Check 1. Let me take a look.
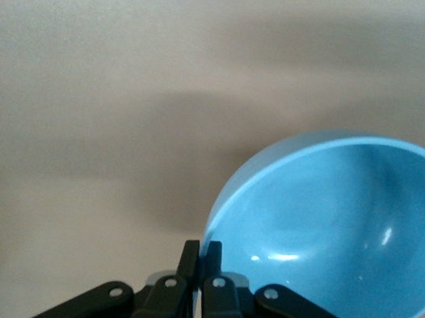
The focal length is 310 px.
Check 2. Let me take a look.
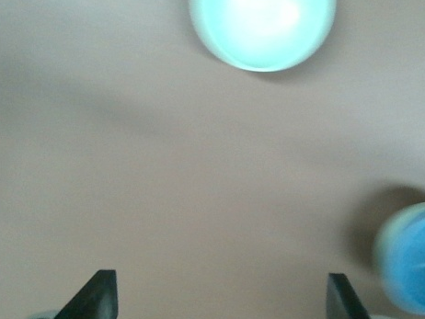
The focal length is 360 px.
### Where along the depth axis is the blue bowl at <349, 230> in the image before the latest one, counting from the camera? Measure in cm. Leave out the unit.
20

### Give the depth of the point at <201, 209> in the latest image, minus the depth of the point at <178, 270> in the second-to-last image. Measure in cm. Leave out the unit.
34

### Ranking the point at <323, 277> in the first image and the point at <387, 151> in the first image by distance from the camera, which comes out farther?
point at <323, 277> in the first image

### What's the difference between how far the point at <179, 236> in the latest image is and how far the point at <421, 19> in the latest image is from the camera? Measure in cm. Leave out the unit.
9

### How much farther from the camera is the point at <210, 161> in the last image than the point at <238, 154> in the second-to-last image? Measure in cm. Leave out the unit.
19

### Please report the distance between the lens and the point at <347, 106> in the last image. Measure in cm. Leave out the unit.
42

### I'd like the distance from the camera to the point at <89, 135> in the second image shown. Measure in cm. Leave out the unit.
47

